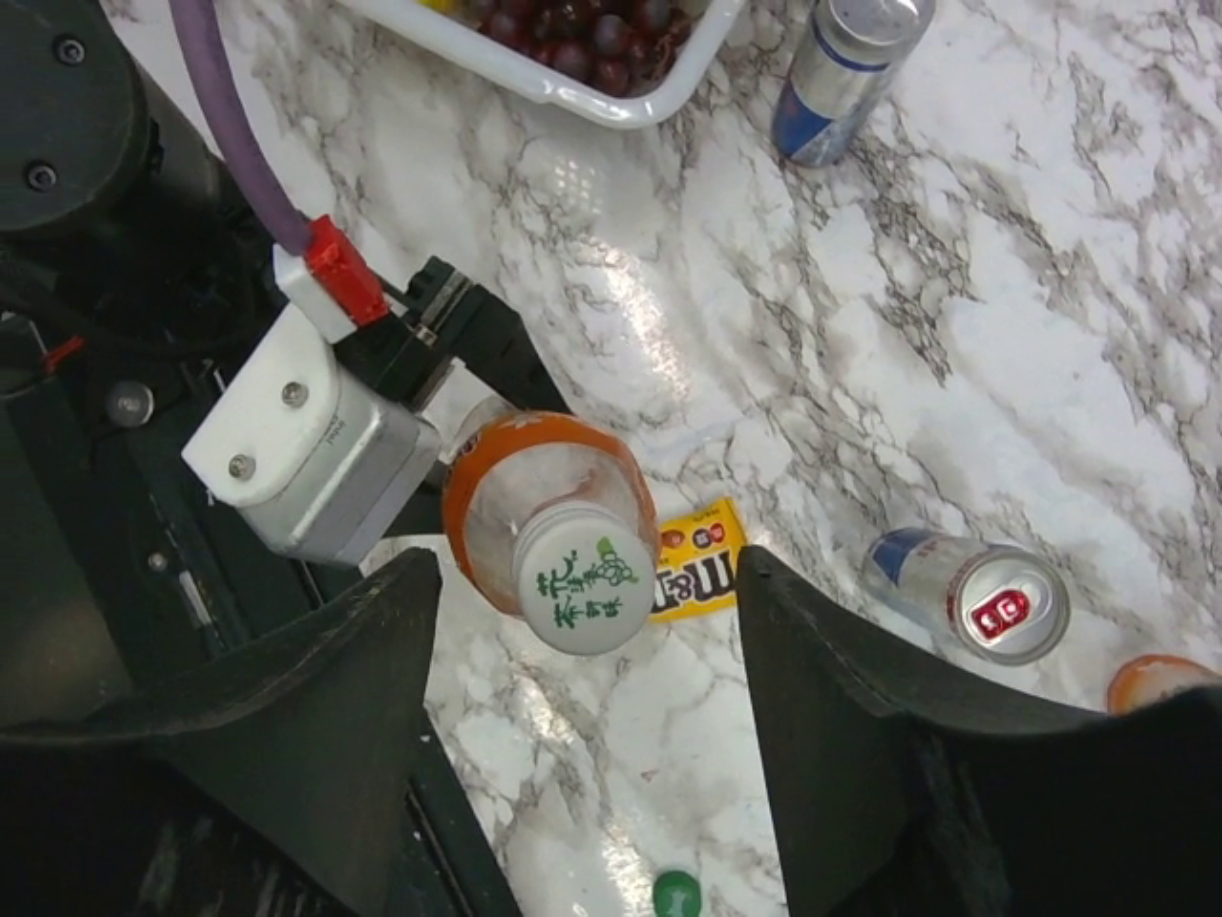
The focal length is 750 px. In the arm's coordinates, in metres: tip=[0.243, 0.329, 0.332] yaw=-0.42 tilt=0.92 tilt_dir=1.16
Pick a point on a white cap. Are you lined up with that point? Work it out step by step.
White cap: at (583, 583)
Going straight down, the gripper lands at: (585, 561)
Gap right in the picture ≈ -0.001 m
Gap up in the picture ≈ -0.004 m
Picture right, in the arm's axes = (cos(yaw), sin(yaw)) = (cos(-0.42), sin(-0.42)) = (0.913, -0.408)
Picture up, in the arm's axes = (-sin(yaw), cos(yaw)) = (0.408, 0.913)
Move = gap right · picture right + gap up · picture up = -0.001 · (0.913, -0.408) + (-0.004) · (0.408, 0.913) = (-0.003, -0.003) m
New position = tip + move = (0.243, 0.329) + (-0.003, -0.003) = (0.240, 0.326) m
Length of the move = √((-0.003)² + (-0.003)²) = 0.004 m
Lined up (within 0.02 m)? 0.004 < 0.02, so yes
